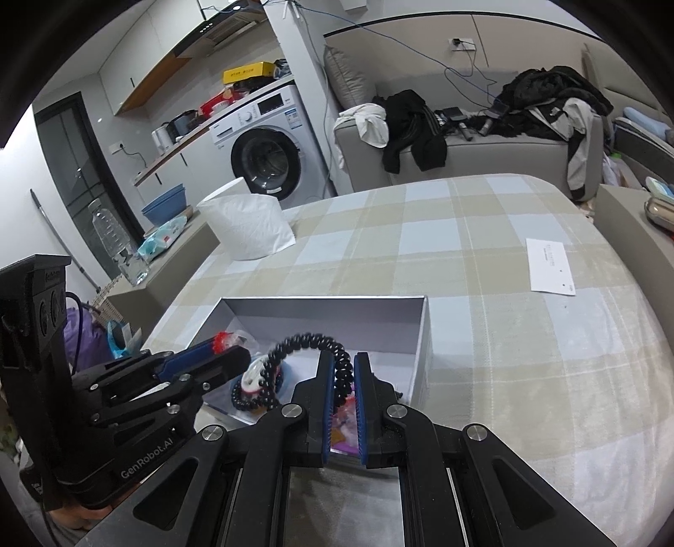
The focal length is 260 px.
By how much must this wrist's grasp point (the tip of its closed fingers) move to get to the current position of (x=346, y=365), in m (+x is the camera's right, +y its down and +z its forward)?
(0.000, -0.001, -0.004)

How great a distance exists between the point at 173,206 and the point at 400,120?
1.015 metres

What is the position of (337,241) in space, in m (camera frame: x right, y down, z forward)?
(-0.010, -0.071, 0.359)

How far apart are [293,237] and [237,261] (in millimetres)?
112

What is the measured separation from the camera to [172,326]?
34.1 centimetres

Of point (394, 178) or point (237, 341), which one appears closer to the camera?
point (237, 341)

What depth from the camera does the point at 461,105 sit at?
1097mm

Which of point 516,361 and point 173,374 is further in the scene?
point 516,361

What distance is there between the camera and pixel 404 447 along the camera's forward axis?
6.4 centimetres

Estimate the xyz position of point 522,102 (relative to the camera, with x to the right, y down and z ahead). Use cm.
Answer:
(85.2, -91.5, 76.8)

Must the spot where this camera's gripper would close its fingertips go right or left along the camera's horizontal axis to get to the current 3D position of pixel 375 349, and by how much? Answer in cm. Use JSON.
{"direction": "right", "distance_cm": 2.3}

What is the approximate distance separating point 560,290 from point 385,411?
8.50 inches

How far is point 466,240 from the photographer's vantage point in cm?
27.5

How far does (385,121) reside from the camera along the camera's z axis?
975 millimetres

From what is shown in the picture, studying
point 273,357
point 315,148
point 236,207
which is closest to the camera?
point 273,357

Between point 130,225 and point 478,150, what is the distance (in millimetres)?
2550

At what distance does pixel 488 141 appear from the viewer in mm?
840

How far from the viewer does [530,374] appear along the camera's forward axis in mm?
144

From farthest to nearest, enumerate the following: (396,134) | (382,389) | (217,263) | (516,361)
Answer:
(396,134) → (217,263) → (516,361) → (382,389)

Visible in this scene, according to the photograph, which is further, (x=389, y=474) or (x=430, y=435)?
(x=389, y=474)

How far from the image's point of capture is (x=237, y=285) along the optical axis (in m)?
0.361

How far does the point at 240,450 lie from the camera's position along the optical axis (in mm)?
62

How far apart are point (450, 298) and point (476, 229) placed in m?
0.123

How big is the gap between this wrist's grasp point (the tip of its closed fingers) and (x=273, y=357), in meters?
0.039

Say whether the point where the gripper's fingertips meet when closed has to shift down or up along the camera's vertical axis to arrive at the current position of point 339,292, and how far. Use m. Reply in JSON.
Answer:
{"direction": "up", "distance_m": 0.037}

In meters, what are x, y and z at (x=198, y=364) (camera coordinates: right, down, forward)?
(-0.086, 0.042, 0.131)

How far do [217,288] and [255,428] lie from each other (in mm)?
359
